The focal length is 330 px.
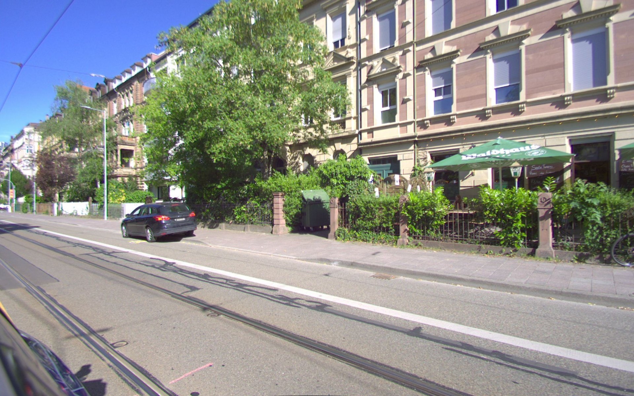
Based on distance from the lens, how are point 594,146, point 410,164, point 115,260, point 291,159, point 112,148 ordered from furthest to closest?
point 112,148
point 291,159
point 410,164
point 594,146
point 115,260

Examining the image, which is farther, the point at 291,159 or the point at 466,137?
the point at 291,159

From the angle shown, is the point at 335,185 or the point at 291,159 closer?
the point at 335,185

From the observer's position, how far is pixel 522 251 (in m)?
7.82

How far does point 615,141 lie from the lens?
11.2 m

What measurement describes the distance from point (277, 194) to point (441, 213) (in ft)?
22.7

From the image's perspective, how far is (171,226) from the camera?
12160mm

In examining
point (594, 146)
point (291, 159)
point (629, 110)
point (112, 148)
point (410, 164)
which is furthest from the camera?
point (112, 148)

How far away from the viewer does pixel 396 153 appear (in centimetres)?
1624

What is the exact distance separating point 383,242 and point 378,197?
137cm

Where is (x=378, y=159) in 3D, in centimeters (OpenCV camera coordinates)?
(342, -188, 1695)

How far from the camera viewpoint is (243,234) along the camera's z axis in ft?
48.2

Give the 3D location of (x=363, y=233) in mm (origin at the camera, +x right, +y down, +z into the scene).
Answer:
(1654, 1169, 10719)

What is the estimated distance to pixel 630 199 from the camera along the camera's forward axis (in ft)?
22.0

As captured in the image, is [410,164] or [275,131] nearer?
[275,131]

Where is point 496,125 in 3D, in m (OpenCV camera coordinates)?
(7.40, -2.80, 13.23)

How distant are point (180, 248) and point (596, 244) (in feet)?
40.3

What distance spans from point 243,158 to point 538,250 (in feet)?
38.4

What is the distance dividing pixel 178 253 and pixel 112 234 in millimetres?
9739

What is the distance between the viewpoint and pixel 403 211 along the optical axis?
974 cm

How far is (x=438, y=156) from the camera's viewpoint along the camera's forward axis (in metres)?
15.3

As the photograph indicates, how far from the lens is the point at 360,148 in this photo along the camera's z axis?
17.6 m

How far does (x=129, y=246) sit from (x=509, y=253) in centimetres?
1239
